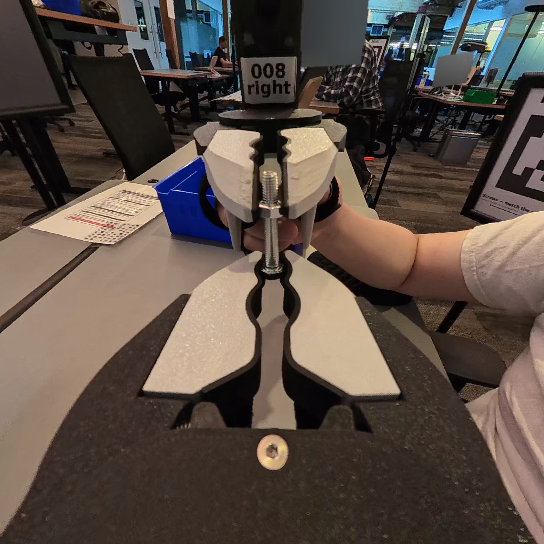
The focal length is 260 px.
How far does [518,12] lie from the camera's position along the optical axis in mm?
4686

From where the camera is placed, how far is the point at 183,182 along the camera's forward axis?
575mm

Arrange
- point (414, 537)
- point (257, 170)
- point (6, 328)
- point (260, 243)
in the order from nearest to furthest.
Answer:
1. point (414, 537)
2. point (257, 170)
3. point (260, 243)
4. point (6, 328)

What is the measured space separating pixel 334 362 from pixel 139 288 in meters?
0.416

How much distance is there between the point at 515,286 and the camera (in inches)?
11.18

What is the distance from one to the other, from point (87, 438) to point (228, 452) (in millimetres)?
31

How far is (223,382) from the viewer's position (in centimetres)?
6.6

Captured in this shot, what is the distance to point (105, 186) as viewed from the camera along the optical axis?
714mm

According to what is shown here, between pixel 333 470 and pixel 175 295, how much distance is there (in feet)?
1.314

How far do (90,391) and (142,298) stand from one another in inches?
14.72

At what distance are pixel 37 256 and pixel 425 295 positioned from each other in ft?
2.119

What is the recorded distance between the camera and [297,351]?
0.074 m

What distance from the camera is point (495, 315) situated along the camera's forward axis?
1440 mm

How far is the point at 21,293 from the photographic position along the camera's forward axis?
0.398 meters

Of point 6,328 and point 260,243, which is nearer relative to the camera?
point 260,243

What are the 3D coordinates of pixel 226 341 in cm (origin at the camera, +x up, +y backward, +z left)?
(-2.0, -7.7, 1.3)

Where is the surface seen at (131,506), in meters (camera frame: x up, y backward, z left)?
(-0.038, -0.043, 0.023)

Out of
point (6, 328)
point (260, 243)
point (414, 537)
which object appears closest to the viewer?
point (414, 537)

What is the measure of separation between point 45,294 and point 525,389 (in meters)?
0.631

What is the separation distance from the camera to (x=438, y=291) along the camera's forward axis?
1.146 ft

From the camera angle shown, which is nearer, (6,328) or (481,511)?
(481,511)

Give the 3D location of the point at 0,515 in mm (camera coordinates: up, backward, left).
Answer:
(-195, -214, 217)
